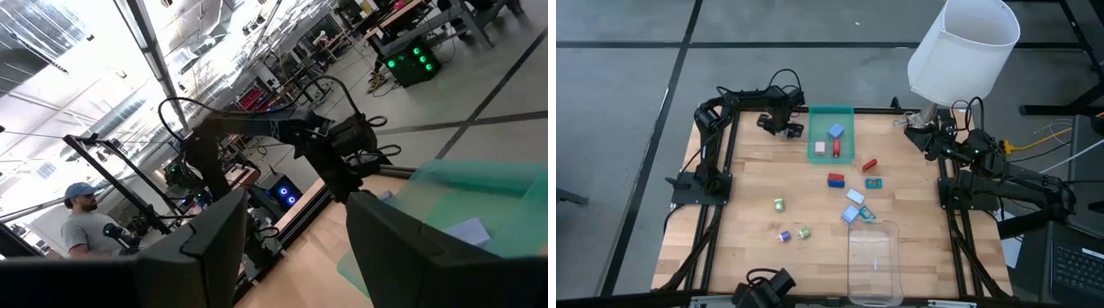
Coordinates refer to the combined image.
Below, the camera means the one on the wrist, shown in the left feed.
- Camera distance of the surface at (454, 42)?
a. 2324 mm
b. 3407 mm
- b
- closer one? the surface at (466, 252) / the surface at (459, 230)
a. the surface at (459, 230)
b. the surface at (466, 252)
- b
- Distance between the surface at (466, 252) and the surface at (289, 30) please
a. 3324 mm
b. 5513 mm
- b
- camera to the surface at (459, 72) distance pls
a. 5351 mm
b. 2773 mm
c. 1437 mm
- b
